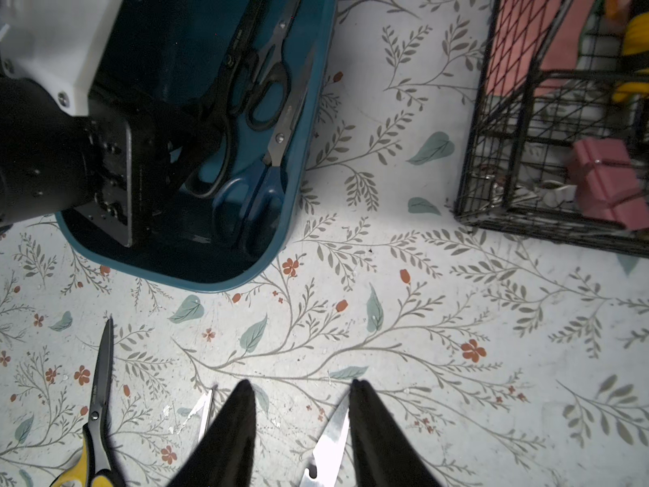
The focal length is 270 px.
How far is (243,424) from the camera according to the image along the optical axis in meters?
0.081

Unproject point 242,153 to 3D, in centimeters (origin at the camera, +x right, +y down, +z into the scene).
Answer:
(-6.8, -6.9, 21.8)

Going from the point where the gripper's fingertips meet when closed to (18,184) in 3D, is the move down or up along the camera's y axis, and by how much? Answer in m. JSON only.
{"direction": "up", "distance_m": 0.071}

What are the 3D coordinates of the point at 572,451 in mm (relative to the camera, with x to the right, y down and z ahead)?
(160, 125, 190)

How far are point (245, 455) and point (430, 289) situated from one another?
159 millimetres

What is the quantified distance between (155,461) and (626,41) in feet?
1.422

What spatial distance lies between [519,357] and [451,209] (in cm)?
10.3

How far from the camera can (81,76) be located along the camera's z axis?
113 millimetres

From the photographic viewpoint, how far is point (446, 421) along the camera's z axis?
20.0cm

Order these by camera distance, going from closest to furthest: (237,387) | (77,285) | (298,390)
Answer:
(237,387) → (298,390) → (77,285)

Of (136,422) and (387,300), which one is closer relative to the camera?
(387,300)

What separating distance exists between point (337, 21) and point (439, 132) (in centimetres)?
11.5

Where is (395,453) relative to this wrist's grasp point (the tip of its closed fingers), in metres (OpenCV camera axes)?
(0.022, -0.005, -0.032)

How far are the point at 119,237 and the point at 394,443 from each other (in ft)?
0.524

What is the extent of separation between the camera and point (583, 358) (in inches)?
7.48

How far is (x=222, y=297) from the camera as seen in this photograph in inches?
8.77

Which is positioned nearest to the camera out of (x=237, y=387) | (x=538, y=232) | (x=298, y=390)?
(x=237, y=387)

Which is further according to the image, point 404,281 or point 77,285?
point 77,285

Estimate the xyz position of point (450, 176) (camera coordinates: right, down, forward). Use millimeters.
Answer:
(89, -45, 202)

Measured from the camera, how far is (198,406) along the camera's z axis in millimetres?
224

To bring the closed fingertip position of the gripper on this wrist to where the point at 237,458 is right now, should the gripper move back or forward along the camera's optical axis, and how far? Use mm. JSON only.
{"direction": "back", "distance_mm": 21}

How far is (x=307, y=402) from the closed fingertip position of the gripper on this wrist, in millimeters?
134

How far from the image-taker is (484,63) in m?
0.197

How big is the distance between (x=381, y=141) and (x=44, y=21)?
0.192 metres

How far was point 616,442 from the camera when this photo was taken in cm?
18.7

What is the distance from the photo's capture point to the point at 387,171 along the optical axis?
0.207 metres

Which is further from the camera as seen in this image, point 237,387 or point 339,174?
point 339,174
